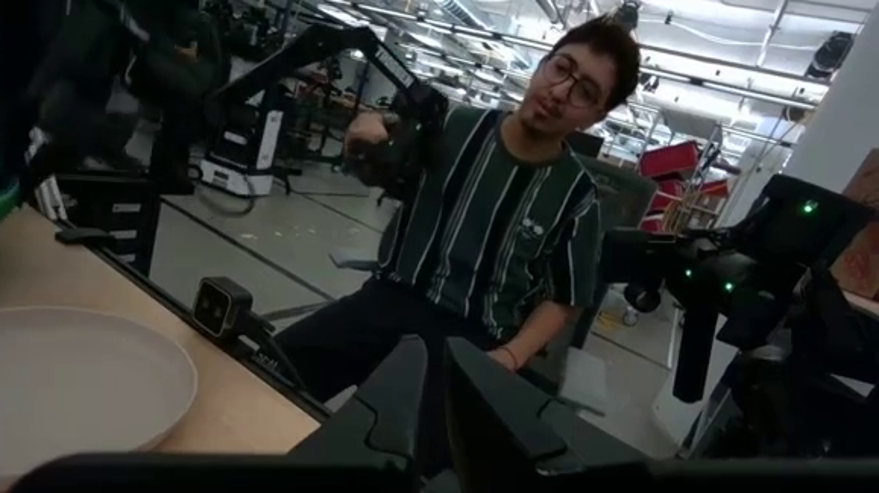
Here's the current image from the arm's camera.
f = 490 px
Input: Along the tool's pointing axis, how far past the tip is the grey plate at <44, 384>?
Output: The gripper's remaining advance to be level with the grey plate at <44, 384> is 7.8 in.
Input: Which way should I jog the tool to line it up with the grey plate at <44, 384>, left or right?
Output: To grasp the grey plate at <44, 384>, the jaws have to slide left.
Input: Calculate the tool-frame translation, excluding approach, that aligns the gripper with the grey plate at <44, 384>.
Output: The sideways and vertical offset from the gripper's axis to the grey plate at <44, 384> is 10.2 in to the left and 5.2 in down.
